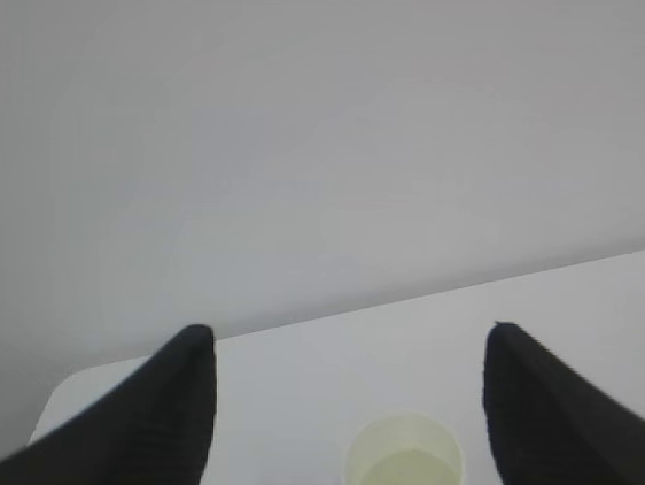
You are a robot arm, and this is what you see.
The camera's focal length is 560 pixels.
### Is the distance from the camera to the paper cup near (404, 464) greater than the distance to the spot at (116, 218)?
no

### Distance of the spot at (137, 153) relative to the white table near (591, 303), in cm? Roughly is fine.
approximately 41cm

### Tell me the distance from the viewpoint to the spot at (87, 191). (Unit: cm) Roughly is fine.
approximately 49cm

### For the log: distance between the paper cup near (404, 464) and the spot at (253, 52), in cm? Roughly is fine.
approximately 31cm

### How far are the spot at (2, 300) and the spot at (87, 191) from each other, in cm? Roughly is fine.
approximately 15cm

### Find the real distance, not the image one, between the spot at (197, 20) and the spot at (51, 403). (Unit: cm) Roughly is fine.
approximately 38cm

### What is the distance between the camera and the spot at (253, 52), in cm? Roughly is fine.
approximately 43cm

